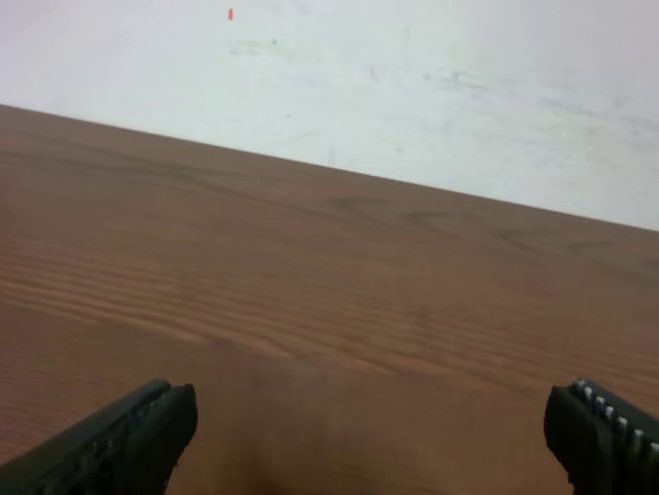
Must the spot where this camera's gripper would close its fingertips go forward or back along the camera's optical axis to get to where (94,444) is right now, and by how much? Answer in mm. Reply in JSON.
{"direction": "back", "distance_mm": 28}

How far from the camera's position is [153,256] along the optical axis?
0.402 metres

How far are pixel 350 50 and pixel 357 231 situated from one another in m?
0.224

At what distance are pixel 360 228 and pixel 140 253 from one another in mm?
216

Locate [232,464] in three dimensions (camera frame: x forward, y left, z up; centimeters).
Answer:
(25.4, 5.3, -12.0)

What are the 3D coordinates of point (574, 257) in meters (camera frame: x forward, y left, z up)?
(0.499, -0.289, -0.012)

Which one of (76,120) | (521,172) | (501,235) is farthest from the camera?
(76,120)

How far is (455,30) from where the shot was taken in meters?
0.505

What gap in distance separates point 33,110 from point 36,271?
14.70 inches

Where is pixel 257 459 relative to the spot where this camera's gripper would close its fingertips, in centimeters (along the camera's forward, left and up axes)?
(16.2, 4.9, -8.7)

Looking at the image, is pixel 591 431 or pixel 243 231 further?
pixel 243 231

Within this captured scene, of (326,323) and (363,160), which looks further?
(363,160)

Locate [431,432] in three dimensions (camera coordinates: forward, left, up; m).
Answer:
(0.283, -0.066, -0.120)

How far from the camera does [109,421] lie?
72 mm

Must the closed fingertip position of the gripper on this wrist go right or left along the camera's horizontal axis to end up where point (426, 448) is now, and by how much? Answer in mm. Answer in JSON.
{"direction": "right", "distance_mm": 52}

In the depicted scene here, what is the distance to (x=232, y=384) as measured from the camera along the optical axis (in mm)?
299

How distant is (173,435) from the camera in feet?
0.302

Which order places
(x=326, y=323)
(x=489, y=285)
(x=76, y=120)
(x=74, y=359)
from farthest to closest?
(x=76, y=120) → (x=489, y=285) → (x=326, y=323) → (x=74, y=359)

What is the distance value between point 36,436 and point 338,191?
38.8 centimetres

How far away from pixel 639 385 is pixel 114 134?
65.2cm

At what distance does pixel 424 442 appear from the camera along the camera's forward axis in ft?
0.907

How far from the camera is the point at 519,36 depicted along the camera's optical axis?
498 mm

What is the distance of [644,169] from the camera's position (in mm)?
557

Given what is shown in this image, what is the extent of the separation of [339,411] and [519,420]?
12.6 centimetres

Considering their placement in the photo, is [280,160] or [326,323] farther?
[280,160]

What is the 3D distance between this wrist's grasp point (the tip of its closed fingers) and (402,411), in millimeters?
218

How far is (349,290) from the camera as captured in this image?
15.62 inches
